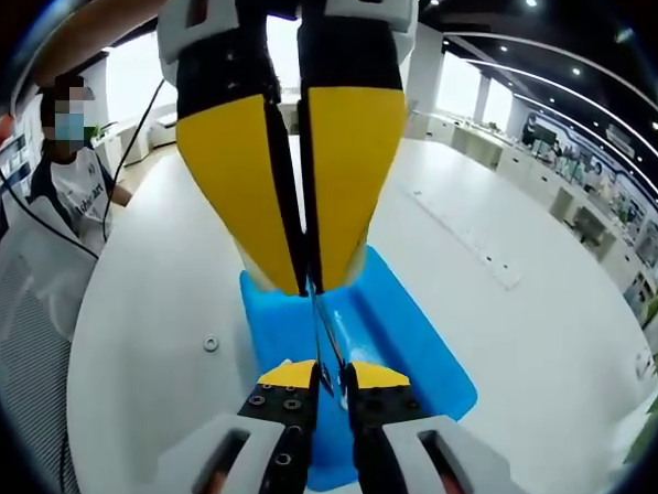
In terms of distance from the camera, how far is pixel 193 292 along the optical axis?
0.718 feet

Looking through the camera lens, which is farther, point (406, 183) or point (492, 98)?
point (492, 98)

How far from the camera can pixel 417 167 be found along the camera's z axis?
0.585 metres

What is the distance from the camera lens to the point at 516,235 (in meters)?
0.374

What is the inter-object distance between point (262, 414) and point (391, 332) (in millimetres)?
151

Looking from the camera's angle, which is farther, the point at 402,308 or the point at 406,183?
the point at 406,183

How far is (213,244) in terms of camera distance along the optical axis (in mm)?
282

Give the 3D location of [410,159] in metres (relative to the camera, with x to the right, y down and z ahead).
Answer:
(0.242, -0.265, 0.636)

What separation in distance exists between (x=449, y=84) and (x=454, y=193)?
4.653 metres

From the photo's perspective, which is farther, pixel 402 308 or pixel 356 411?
pixel 402 308

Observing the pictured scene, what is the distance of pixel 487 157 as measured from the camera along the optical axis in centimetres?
238.9

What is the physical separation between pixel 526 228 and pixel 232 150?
610 millimetres

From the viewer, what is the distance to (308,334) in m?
0.195

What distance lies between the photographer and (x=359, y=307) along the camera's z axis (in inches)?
8.70

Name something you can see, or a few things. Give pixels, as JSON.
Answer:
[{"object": "tweezers", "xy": [314, 324]}]

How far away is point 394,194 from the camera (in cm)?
42.8

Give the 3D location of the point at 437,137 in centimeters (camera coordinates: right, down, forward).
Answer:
(153.1, -159.8, 283.4)

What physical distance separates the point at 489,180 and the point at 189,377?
0.903m
